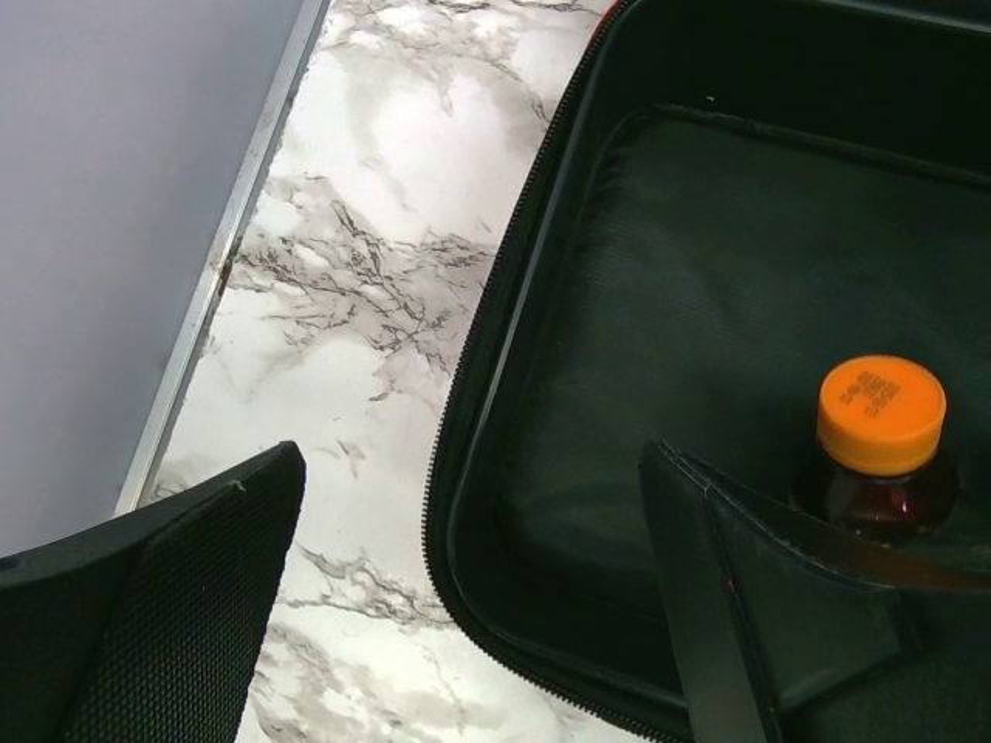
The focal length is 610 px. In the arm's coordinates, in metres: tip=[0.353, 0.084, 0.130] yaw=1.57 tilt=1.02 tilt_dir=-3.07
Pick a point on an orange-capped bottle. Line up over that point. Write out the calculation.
Orange-capped bottle: at (878, 480)
Spot straight below the gripper: (513, 458)
Gap right in the picture ~ 0.106 m
Gap up in the picture ~ -0.007 m
Picture right, in the arm's axes = (cos(yaw), sin(yaw)) = (cos(1.57), sin(1.57)) = (0.001, 1.000)
Picture up, in the arm's axes = (-sin(yaw), cos(yaw)) = (-1.000, 0.001)
Move = gap right * picture right + gap up * picture up = 0.106 * (0.001, 1.000) + (-0.007) * (-1.000, 0.001) = (0.007, 0.106) m
New position = tip + move = (0.353, 0.084) + (0.007, 0.106) = (0.360, 0.190) m
Length of the move = sqrt(0.007**2 + 0.106**2) = 0.106 m
Lined up before the move (within 0.02 m)? 0.106 >= 0.02, so no
